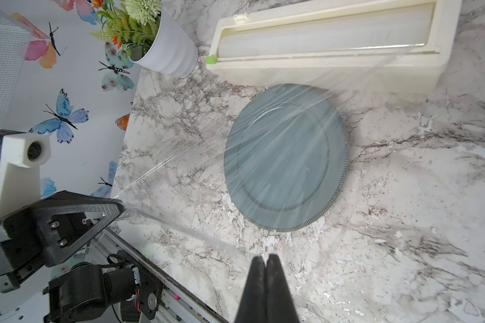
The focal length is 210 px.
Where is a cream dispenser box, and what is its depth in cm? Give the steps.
Position in the image: (331, 38)
Opposite edges: (209, 70), (456, 29)
Size in the image = sqrt((456 - 209)^2 + (70 - 29)^2) = 250 px
Real size ≈ 34.0 cm
Depth = focal length * real size / size in the image = 210 * 34.0 / 250 = 28.6 cm
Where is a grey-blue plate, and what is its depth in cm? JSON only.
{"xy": [286, 190], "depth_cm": 33.8}
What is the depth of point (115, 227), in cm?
60.1
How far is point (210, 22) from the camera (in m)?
0.530
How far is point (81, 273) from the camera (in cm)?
38.6
